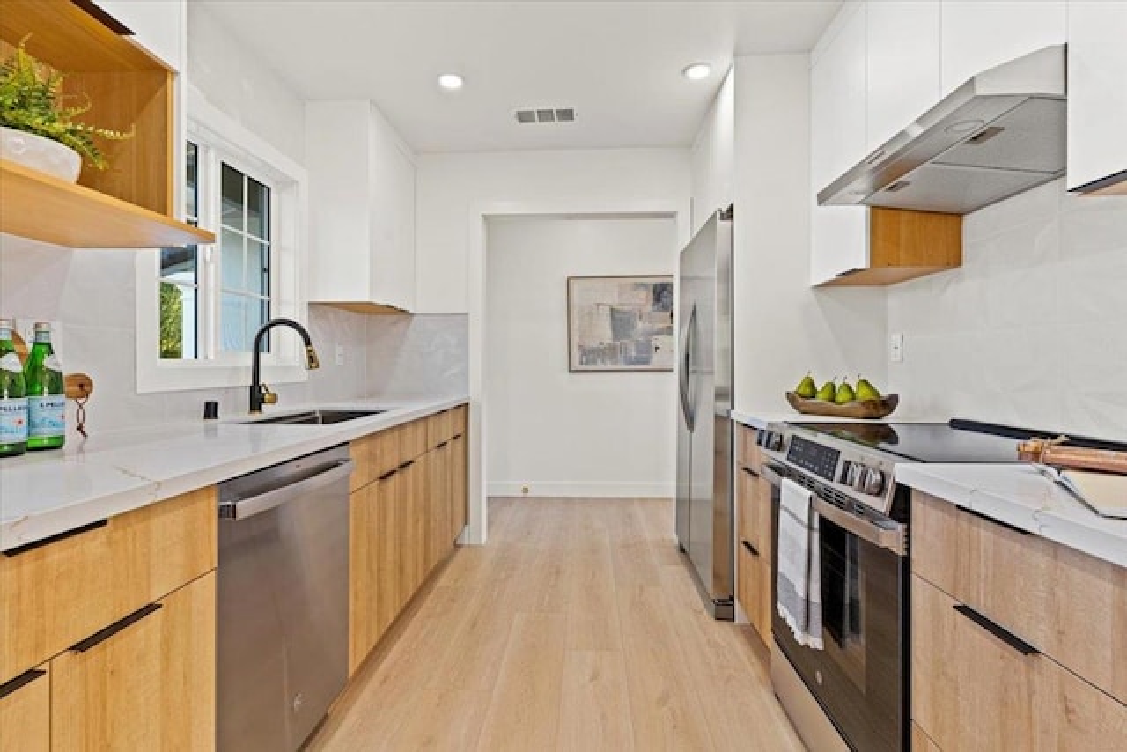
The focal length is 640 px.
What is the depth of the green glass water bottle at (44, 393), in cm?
154.4
